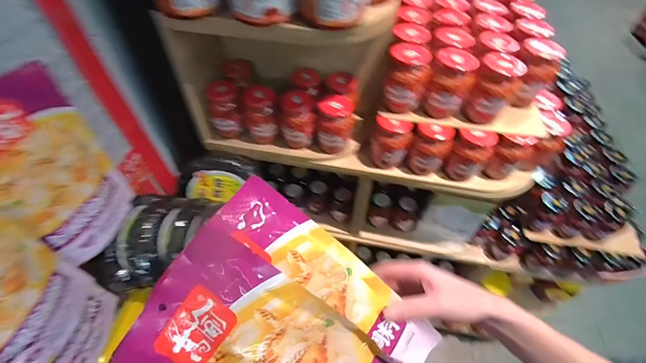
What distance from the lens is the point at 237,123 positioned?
73.2 centimetres

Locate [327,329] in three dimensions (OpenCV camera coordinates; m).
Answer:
(0.004, 0.141, 0.305)

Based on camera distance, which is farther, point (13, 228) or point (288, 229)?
point (13, 228)

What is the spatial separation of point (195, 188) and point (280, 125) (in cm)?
26.6

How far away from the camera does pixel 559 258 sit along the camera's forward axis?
2.728 feet

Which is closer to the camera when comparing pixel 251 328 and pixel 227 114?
pixel 251 328

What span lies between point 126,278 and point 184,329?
40.9 centimetres

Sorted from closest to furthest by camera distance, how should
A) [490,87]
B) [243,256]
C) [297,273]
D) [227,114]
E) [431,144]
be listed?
[243,256]
[297,273]
[490,87]
[431,144]
[227,114]

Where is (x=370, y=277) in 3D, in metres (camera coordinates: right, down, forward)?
(0.053, 0.109, 0.361)

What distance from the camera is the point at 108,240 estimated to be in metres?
0.59

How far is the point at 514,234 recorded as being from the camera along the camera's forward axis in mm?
867

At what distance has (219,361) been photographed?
30.7 cm

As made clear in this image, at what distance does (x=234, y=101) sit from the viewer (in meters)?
0.71

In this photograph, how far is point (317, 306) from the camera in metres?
0.30

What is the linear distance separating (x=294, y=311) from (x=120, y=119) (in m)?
0.59

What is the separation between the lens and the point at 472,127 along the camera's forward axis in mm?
653

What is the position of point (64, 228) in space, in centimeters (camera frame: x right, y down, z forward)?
(-41.1, 7.5, 50.9)

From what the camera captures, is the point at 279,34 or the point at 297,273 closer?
the point at 297,273

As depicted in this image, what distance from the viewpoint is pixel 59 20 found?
1.561ft

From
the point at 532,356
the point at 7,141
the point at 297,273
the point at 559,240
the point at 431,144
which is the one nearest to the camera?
the point at 297,273

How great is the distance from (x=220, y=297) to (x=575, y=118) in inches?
37.62

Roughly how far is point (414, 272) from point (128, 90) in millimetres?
663

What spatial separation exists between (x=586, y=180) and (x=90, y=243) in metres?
1.14
